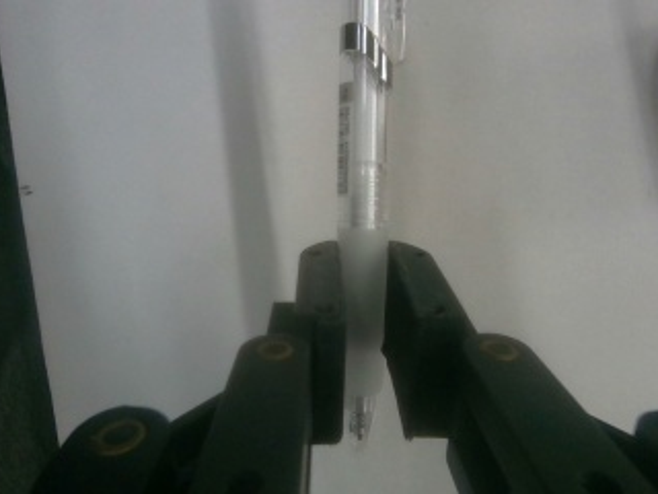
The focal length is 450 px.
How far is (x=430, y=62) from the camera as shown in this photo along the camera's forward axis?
0.171 m

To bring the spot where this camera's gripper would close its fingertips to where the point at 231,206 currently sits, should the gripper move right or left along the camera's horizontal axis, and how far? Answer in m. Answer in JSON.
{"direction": "left", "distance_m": 0.039}

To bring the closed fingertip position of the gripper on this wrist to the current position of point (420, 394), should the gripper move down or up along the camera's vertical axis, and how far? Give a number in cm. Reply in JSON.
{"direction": "down", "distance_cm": 1.7}

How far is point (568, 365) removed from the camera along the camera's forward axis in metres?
0.182

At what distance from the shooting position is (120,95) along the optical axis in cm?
13.5

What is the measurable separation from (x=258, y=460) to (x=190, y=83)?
0.416 feet

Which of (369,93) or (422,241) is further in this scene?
(422,241)

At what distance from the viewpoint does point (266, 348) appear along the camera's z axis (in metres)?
0.064

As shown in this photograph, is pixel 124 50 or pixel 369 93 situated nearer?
pixel 369 93

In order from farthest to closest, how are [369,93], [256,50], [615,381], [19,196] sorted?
[615,381], [256,50], [19,196], [369,93]

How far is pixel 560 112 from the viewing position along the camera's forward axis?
0.190 meters

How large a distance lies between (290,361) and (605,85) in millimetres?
208

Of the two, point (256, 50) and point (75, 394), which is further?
point (256, 50)

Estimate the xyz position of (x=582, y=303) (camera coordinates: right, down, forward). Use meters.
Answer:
(0.105, 0.023, 0.186)

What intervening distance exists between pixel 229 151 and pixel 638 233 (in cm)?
18.0

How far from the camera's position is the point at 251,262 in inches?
5.68

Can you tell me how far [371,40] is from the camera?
0.080 meters

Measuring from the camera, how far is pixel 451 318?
7.0 centimetres

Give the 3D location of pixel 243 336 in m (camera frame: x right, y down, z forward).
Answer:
(-0.027, 0.028, 0.142)

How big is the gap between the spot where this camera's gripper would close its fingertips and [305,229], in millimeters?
43

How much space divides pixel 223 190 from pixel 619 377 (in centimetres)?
18.0

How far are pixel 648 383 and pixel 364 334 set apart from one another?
6.94 inches

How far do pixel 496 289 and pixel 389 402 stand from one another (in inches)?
2.41

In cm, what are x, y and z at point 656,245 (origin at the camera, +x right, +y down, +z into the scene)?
(14.8, 0.0, 20.2)

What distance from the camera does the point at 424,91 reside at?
0.556 ft

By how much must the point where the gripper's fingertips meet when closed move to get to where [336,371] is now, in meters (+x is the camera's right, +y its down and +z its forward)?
(-0.006, 0.013, -0.043)

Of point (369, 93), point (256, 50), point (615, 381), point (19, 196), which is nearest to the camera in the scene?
point (369, 93)
